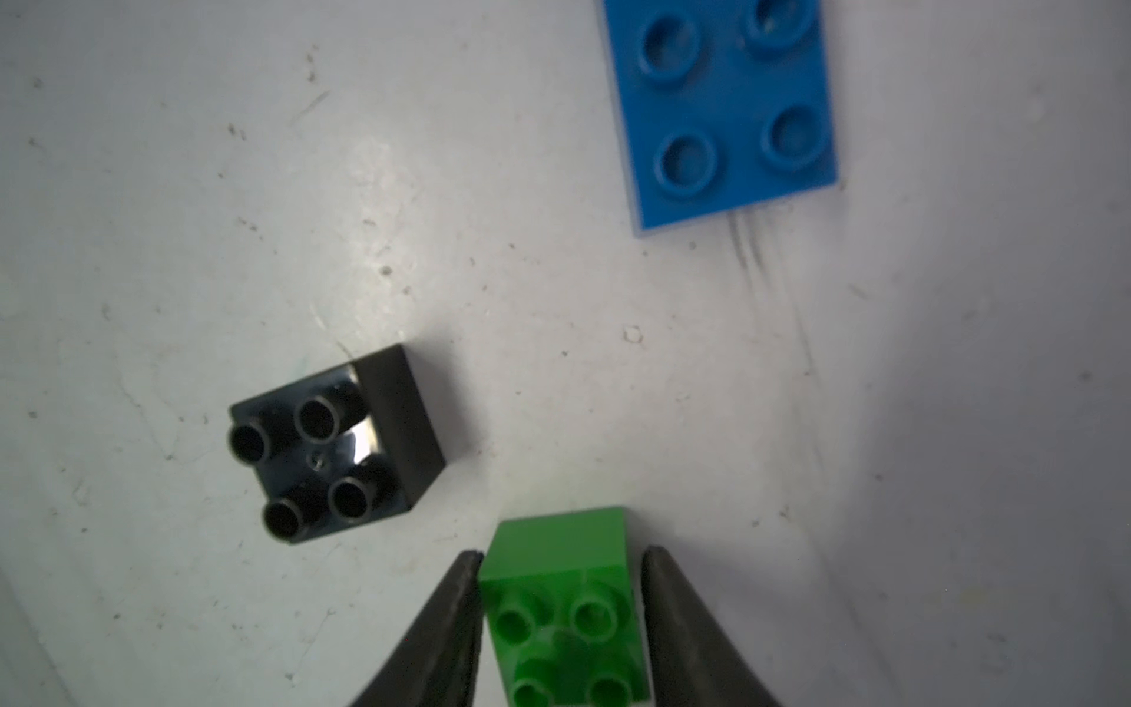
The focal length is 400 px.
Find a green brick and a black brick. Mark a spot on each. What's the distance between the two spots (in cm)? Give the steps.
Green brick: pixel (563, 588), depth ≈ 8.1 cm
Black brick: pixel (337, 444), depth ≈ 8.3 cm
Difference in the image plane ≈ 5.4 cm
Depth difference = 8.3 - 8.1 = 0.2 cm
Total distance = √(difference in the image plane² + depth difference²) = √(5.4² + 0.2²) = 5.4 cm
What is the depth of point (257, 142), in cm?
9.2
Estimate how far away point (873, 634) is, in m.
0.095
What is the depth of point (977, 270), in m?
0.080
